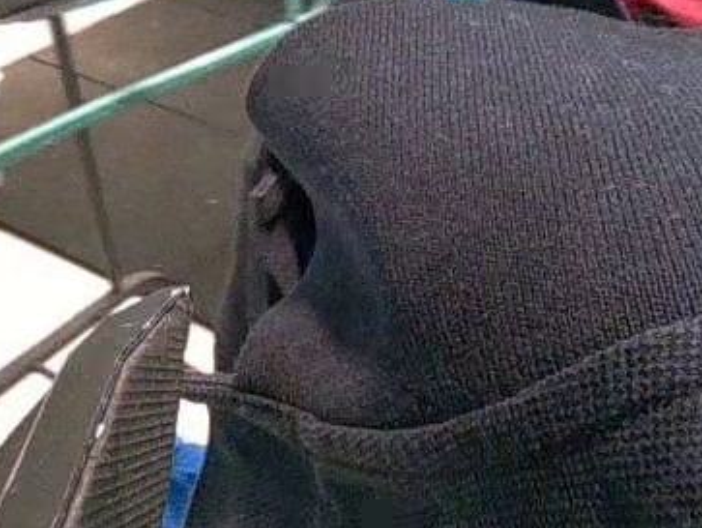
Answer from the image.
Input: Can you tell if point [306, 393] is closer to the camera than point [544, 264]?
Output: No.
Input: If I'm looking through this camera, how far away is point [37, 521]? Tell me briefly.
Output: Looking through the camera, point [37, 521] is about 0.072 m away.
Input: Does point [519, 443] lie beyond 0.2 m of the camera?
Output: No.
